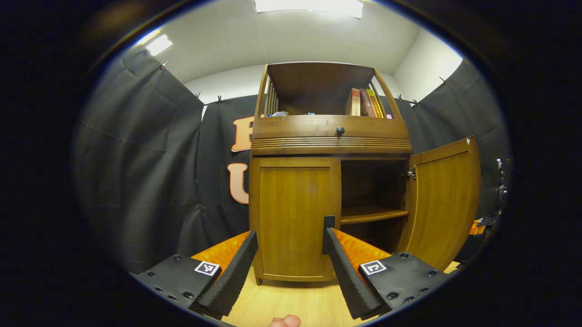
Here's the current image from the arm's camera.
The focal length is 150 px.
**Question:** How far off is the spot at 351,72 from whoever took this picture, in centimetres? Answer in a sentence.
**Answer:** The distance between the lens and the spot at 351,72 is 58.0 centimetres.

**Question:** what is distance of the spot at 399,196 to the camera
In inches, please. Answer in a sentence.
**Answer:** The spot at 399,196 sits 17.1 inches from the camera.

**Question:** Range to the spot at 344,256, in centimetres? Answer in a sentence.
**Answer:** The spot at 344,256 sits 9.2 centimetres from the camera.

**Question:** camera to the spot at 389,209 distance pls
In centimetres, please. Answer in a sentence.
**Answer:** In camera coordinates, the spot at 389,209 has a depth of 45.1 centimetres.

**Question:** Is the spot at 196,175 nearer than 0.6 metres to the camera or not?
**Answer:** No

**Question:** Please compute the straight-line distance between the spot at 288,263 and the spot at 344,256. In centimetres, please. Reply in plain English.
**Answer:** Straight-line distance, the spot at 288,263 to the spot at 344,256: 40.6 centimetres.

